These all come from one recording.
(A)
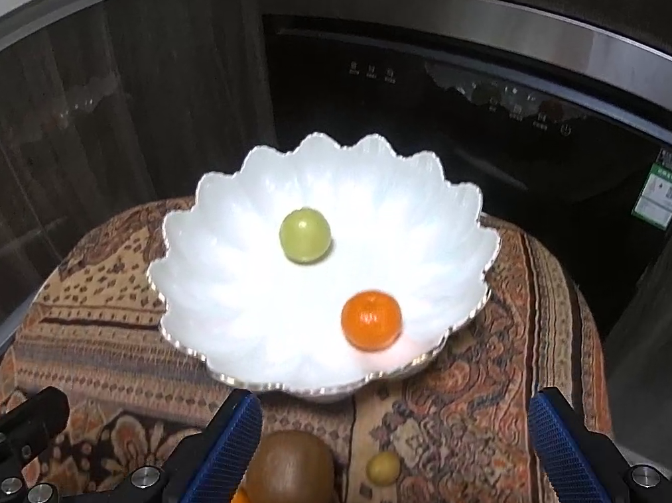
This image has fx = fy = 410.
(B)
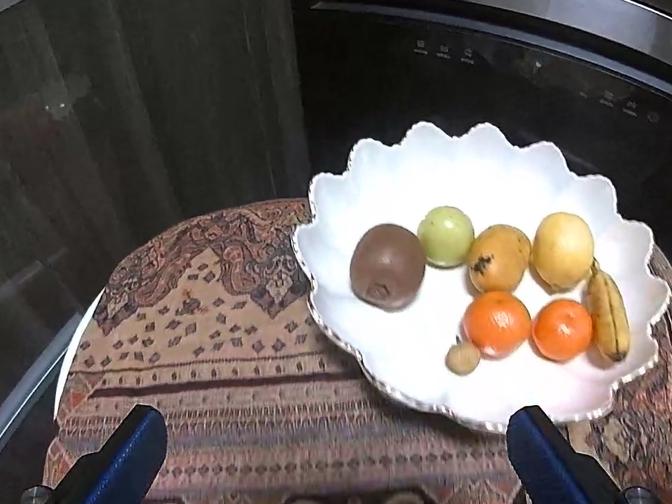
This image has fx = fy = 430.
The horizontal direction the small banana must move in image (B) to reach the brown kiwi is left.
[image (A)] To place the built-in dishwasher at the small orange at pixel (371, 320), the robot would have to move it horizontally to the left in the image.
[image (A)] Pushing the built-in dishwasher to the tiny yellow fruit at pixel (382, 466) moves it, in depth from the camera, closer
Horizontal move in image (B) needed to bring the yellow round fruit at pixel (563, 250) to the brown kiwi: left.
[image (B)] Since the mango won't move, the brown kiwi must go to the right in the image to meet it.
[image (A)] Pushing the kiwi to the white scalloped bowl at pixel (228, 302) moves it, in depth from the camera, farther
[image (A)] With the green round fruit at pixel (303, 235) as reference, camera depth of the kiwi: closer.
